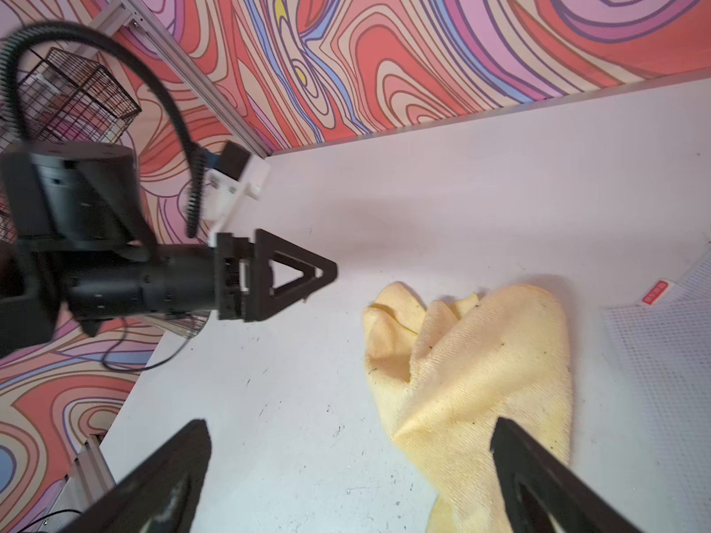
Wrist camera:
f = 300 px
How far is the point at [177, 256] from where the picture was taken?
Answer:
Roughly 0.242 m.
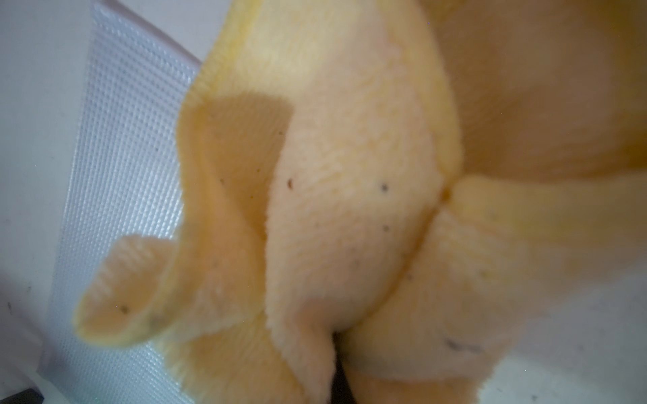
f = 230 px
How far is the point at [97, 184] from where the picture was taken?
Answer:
Roughly 0.117 m.
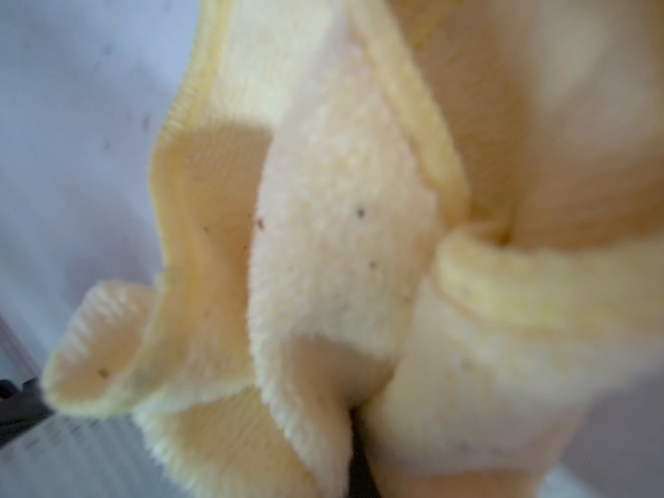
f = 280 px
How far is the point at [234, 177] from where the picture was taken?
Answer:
Roughly 0.081 m.
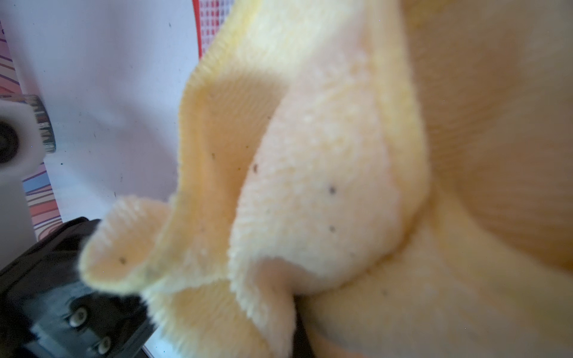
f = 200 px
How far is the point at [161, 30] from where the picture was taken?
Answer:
Roughly 0.120 m.
